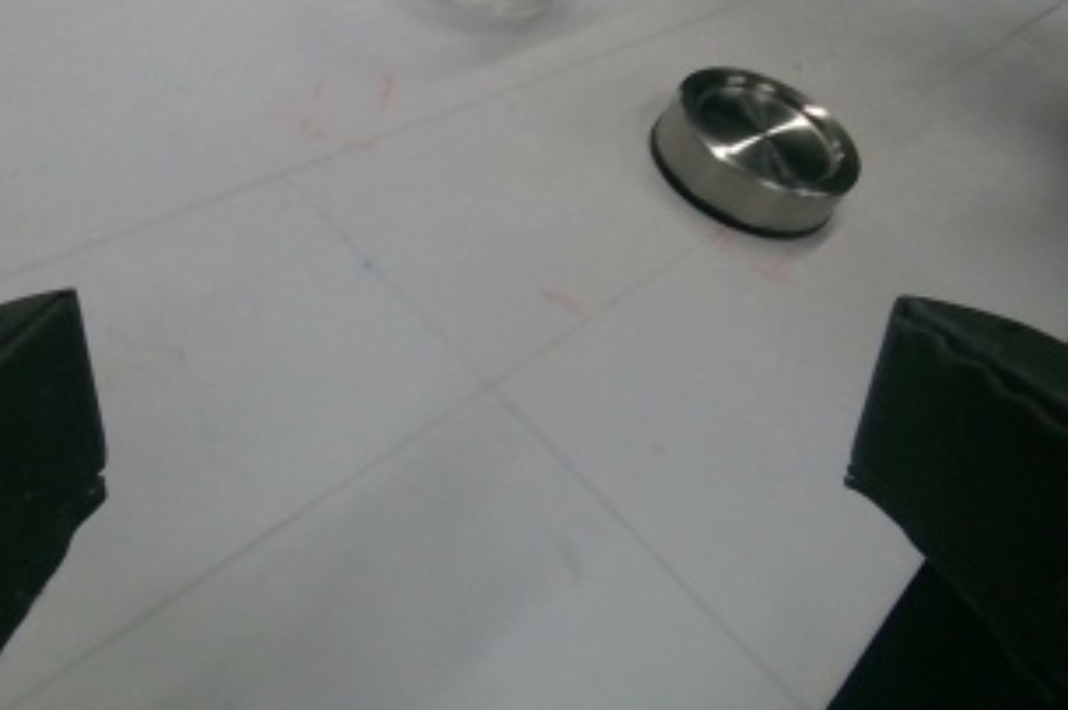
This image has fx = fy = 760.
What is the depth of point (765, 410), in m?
0.221
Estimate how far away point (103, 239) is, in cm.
20.0
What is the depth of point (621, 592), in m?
0.177
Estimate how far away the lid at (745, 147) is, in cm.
26.5
